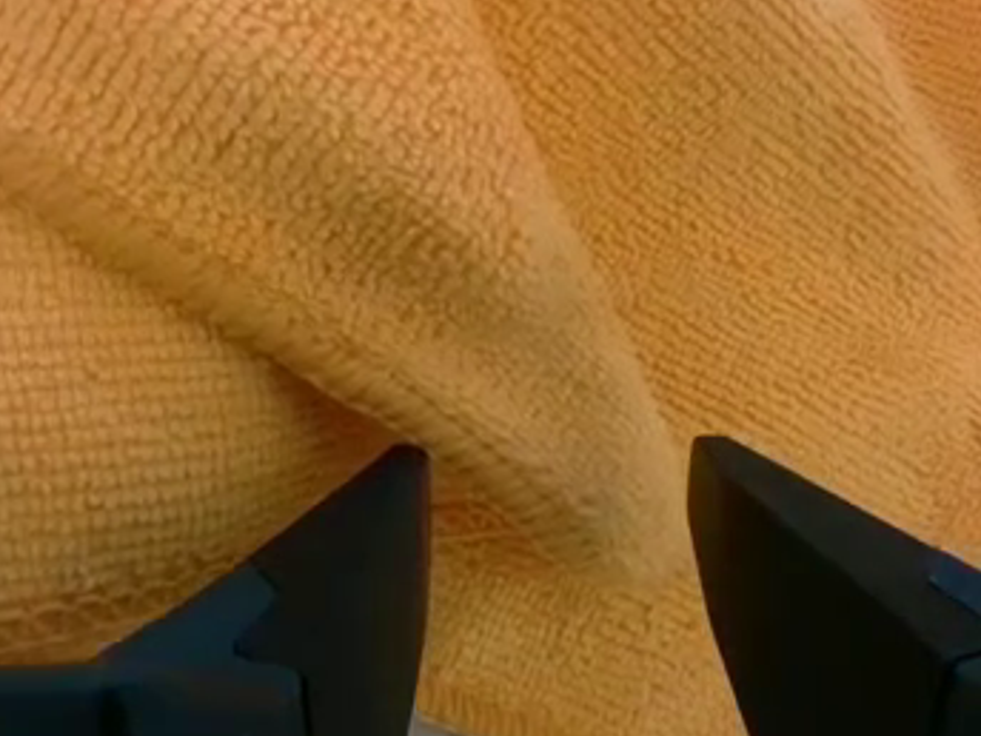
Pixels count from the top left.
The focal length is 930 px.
Up or down, and how much, to bring the fingers in line with the cloth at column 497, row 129 in the wrist camera picture?
A. 4.0 cm down
B. 4.0 cm up
Answer:
B
From the tips of the fingers, how far forward along the approach axis is the cloth?
Answer:
0.9 cm.
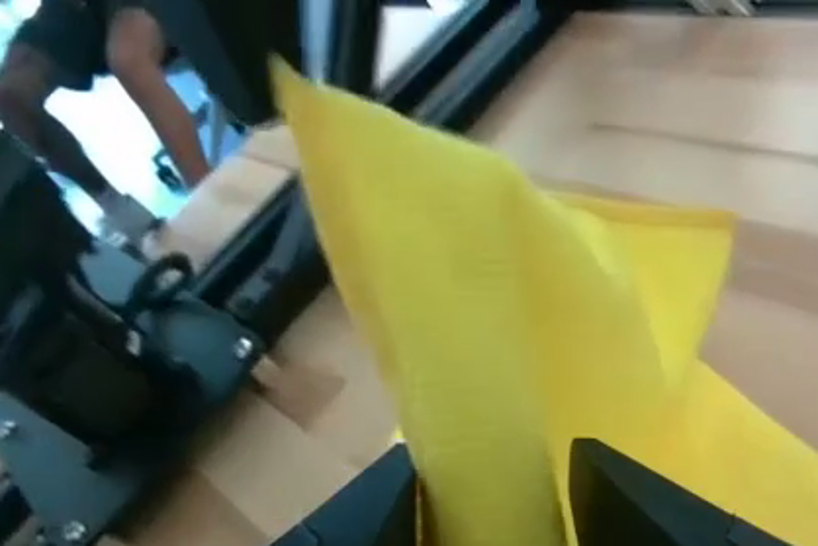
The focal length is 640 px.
Up or down, and how much, to bring the fingers in line with the yellow towel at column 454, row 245 in the wrist camera picture?
A. 3.9 cm down
B. 3.9 cm up
Answer:
B
